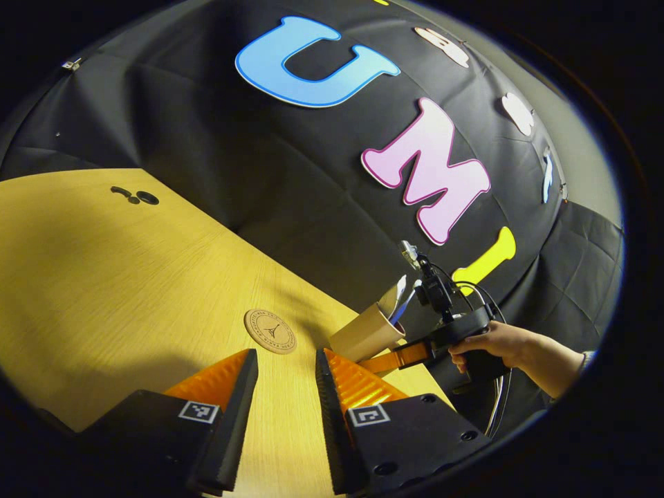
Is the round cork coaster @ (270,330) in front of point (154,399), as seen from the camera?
no

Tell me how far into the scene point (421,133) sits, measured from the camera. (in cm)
42.7 cm

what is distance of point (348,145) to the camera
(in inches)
16.6 in

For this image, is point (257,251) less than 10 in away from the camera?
no

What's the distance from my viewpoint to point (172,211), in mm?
344 mm

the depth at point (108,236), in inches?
6.4 in

